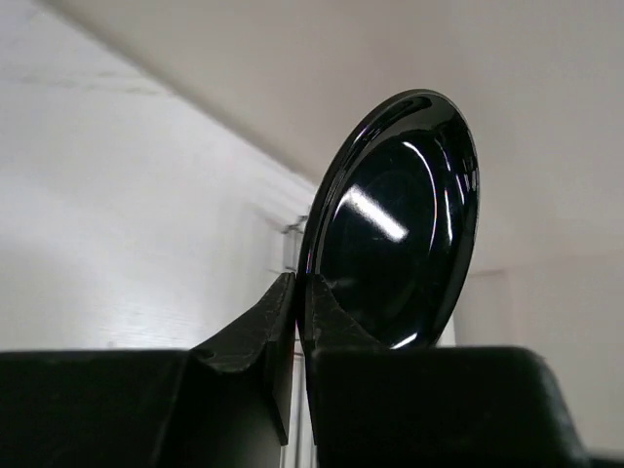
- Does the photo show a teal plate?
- no
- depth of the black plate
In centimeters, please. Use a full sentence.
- The black plate has a depth from the camera of 18.3 centimeters.
